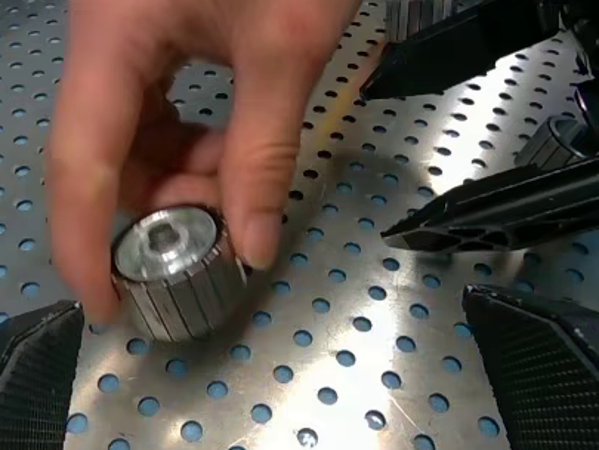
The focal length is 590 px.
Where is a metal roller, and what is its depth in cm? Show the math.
Pixel: (179, 280)
Edge pixels: (153, 213), (202, 337)
Apparent size = √((202 - 153)² + (337 - 213)²) = 133 px
Actual size ≈ 4.1 cm
Depth = focal length · actual size / apparent size = 590 · 4.1 / 133 = 18.2 cm
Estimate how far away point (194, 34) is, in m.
0.153
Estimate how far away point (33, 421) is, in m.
0.080
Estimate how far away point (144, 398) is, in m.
0.197
